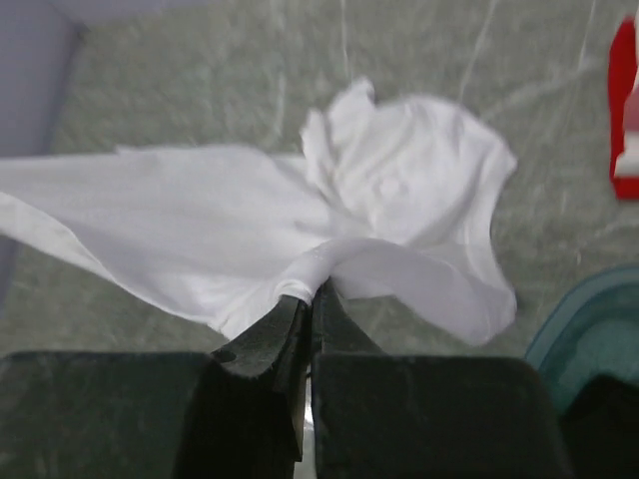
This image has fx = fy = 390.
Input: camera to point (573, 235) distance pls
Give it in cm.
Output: 40.4 cm from the camera.
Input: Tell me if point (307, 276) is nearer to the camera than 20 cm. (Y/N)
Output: Y
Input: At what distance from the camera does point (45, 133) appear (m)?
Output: The depth is 0.755 m.
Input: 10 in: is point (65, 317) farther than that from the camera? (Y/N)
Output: Y
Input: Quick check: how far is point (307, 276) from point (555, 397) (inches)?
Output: Close to 13.9 in.
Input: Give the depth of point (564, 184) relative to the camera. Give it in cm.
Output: Around 41.9 cm.
